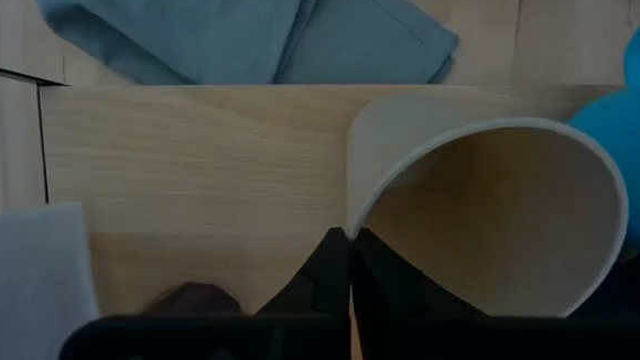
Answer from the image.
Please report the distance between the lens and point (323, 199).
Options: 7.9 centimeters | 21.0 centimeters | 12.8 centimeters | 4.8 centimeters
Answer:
21.0 centimeters
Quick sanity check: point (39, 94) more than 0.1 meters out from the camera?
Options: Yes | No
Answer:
Yes
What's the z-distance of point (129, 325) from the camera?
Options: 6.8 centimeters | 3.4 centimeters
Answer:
3.4 centimeters
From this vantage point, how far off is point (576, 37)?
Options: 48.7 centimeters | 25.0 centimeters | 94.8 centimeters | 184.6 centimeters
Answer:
25.0 centimeters
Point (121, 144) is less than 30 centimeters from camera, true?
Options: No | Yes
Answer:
Yes
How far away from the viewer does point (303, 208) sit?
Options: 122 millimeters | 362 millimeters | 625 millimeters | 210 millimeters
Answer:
210 millimeters
